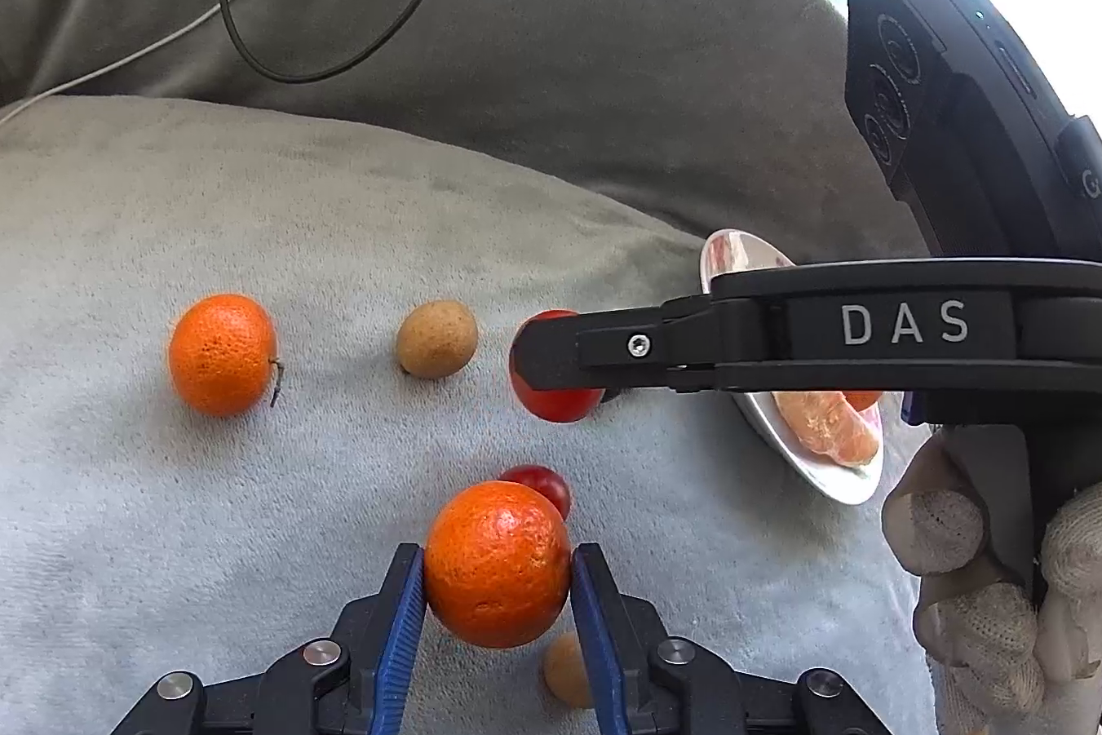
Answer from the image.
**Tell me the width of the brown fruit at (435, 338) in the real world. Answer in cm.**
2.9 cm

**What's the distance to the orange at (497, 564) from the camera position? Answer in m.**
The depth is 0.101 m.

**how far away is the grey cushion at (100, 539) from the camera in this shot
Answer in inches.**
It's about 4.3 in away.

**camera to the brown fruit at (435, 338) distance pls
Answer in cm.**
Looks like 16.1 cm.

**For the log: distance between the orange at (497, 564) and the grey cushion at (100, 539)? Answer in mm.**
The distance is about 117 mm.

